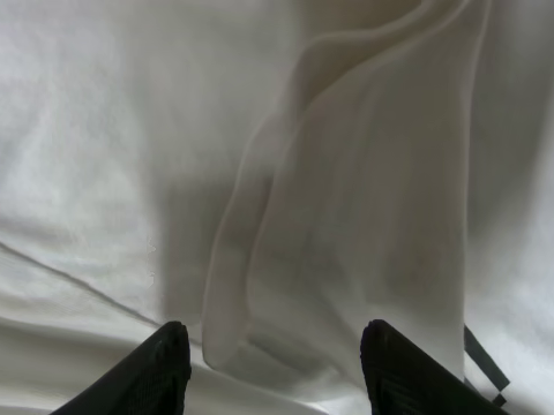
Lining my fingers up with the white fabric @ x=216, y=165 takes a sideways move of 0.014 m left.
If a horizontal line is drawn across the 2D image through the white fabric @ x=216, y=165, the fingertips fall below it.
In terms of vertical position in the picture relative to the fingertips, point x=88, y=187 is further up.
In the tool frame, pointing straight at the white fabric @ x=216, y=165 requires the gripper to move up.
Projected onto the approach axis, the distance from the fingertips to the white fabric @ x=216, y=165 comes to 0.019 m.
